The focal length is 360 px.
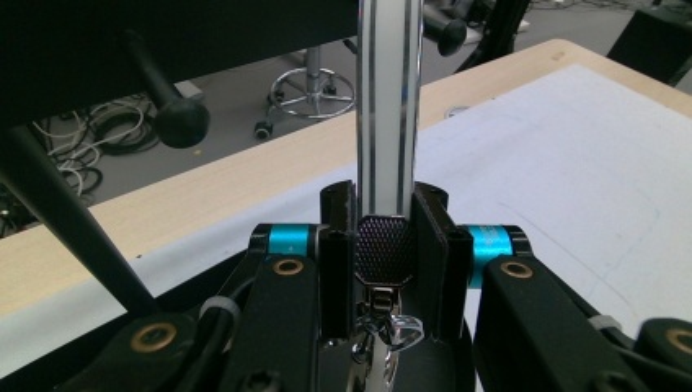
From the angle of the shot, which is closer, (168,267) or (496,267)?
(496,267)

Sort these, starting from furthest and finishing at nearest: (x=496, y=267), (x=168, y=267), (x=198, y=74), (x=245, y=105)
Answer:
(x=245, y=105), (x=168, y=267), (x=198, y=74), (x=496, y=267)

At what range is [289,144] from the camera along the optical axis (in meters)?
0.37

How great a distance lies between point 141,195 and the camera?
306 millimetres

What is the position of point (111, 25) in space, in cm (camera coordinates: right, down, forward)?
(-5.0, -3.6, 7.5)

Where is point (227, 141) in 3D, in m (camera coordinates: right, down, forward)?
(-0.455, -0.210, 1.358)

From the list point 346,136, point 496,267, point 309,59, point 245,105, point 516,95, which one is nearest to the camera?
point 496,267

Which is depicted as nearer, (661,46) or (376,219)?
(376,219)

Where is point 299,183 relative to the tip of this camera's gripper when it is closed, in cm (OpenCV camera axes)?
(-5.3, -1.9, 21.7)

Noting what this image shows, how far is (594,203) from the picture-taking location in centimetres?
32.2

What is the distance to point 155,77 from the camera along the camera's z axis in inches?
2.57

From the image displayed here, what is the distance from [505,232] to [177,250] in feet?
0.79

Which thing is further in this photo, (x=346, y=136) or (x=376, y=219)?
(x=346, y=136)

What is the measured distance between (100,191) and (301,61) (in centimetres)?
106.3

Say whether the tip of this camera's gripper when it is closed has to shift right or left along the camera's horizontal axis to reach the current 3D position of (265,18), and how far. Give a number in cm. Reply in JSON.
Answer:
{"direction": "left", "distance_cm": 3.1}

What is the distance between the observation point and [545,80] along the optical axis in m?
0.47

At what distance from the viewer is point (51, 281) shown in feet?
0.80

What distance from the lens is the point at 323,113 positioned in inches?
56.27

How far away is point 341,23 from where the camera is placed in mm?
90

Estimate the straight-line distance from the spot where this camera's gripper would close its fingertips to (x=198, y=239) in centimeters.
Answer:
19.6

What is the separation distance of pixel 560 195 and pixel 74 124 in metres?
1.63

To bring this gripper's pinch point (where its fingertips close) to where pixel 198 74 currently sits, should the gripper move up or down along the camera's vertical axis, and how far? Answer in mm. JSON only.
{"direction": "up", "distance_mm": 39}

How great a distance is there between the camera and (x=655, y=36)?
5.266 ft

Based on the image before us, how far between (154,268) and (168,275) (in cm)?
1.3

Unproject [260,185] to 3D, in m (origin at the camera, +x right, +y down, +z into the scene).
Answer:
(-0.079, -0.010, 0.325)

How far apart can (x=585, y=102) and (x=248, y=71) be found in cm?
153.0

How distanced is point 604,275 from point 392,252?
0.851 ft
